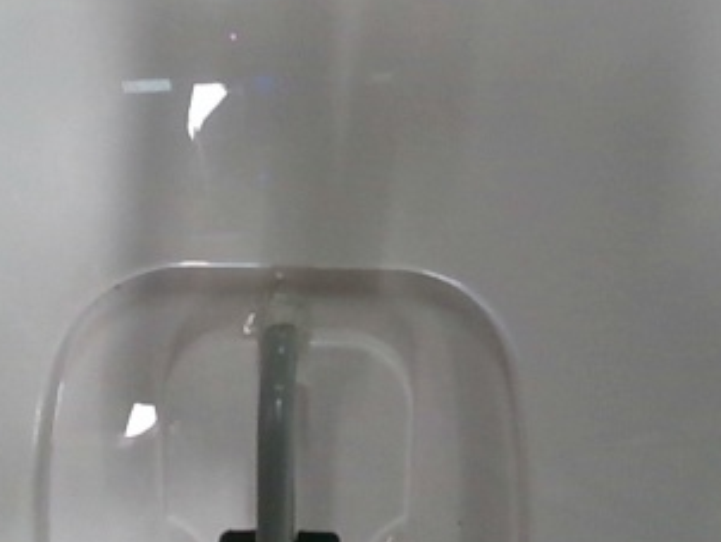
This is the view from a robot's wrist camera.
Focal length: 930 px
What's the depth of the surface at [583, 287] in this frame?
The camera is 18.4 centimeters from the surface at [583, 287].
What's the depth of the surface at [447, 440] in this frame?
The camera is 19.1 centimeters from the surface at [447, 440].
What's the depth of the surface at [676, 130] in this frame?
The camera is 17.7 centimeters from the surface at [676, 130].
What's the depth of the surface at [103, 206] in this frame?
The camera is 17.5 centimeters from the surface at [103, 206].
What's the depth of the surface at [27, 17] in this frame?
The camera is 16.4 centimeters from the surface at [27, 17].
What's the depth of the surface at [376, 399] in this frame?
The camera is 18.9 centimeters from the surface at [376, 399].
